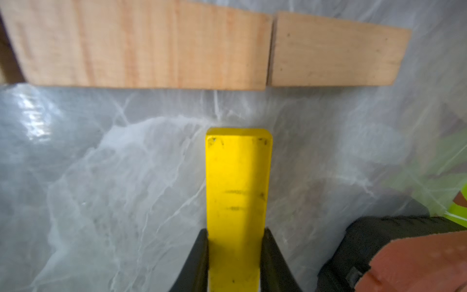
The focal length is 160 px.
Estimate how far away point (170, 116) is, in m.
0.074
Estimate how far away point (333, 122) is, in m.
0.105
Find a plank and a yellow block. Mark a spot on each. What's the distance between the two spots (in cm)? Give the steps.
Plank: pixel (326, 52), depth ≈ 7.1 cm
Yellow block: pixel (239, 149), depth ≈ 7.5 cm
Gap across the image ≈ 5.5 cm
Depth gap = 7.5 - 7.1 = 0.4 cm
Distance = sqrt(gap across the image^2 + depth gap^2) = sqrt(5.5^2 + 0.4^2) = 5.5 cm
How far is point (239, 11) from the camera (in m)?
0.056
